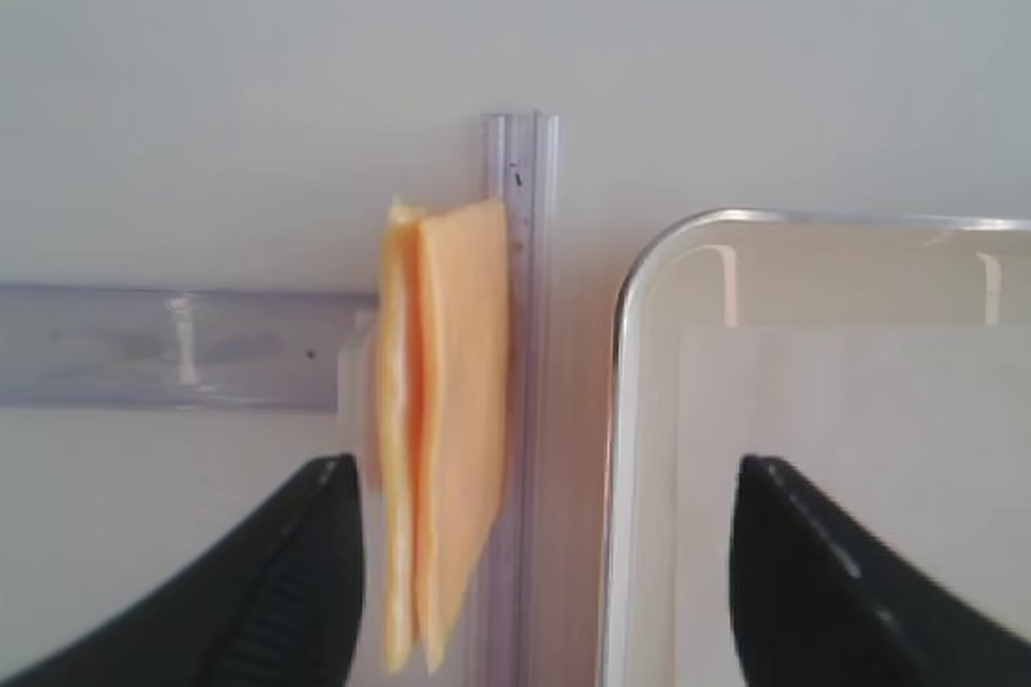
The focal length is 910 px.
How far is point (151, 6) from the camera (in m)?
0.246
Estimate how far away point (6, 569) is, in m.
0.266
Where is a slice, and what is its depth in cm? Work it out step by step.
Location: (461, 244)
Opposite edges: (460, 612), (463, 209)
Apparent span = √((463 - 460)² + (612 - 209)²) = 403 px
True span ≈ 8.6 cm
Depth = focal length × true span / apparent span = 910 × 8.6 / 403 = 19.4 cm
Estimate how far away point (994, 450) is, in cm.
26.6
